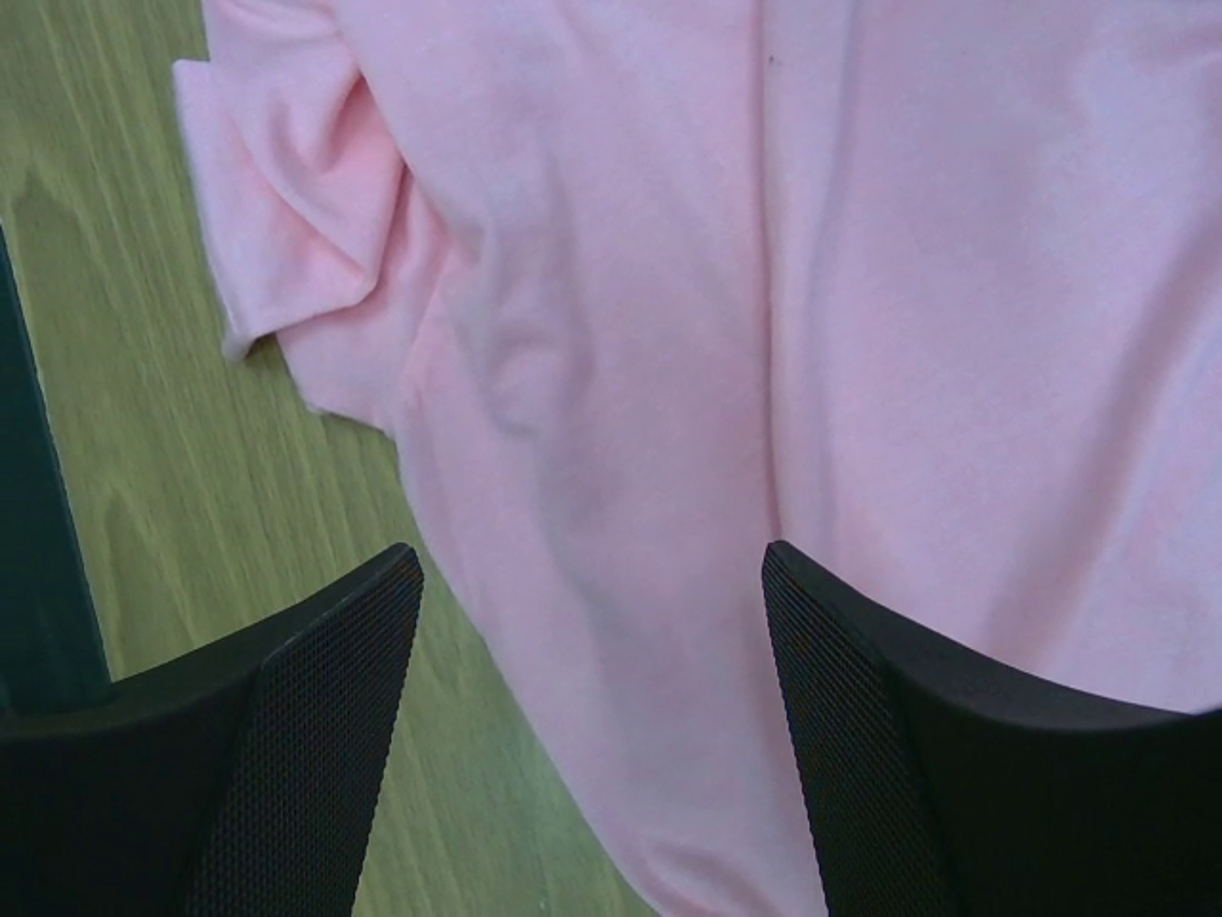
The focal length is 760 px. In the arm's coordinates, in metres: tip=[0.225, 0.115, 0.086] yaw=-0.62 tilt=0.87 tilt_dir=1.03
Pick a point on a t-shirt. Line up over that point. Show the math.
T-shirt: at (684, 285)
Spot straight below the gripper: (621, 528)
Offset right in the image ≈ 0.019 m
Offset up in the image ≈ 0.069 m
Image right, in the arm's axes = (cos(yaw), sin(yaw)) = (cos(-0.62), sin(-0.62)) = (0.814, -0.581)
Image up, in the arm's axes = (-sin(yaw), cos(yaw)) = (0.581, 0.814)
Move = offset right × image right + offset up × image up = 0.019 × (0.814, -0.581) + 0.069 × (0.581, 0.814) = (0.056, 0.045) m
Goal = tip + move = (0.225, 0.115) + (0.056, 0.045) = (0.281, 0.160) m
Distance to move = √(0.056² + 0.045²) = 0.072 m
Already lined up (within 0.02 m)? 0.072 ≥ 0.02, so no
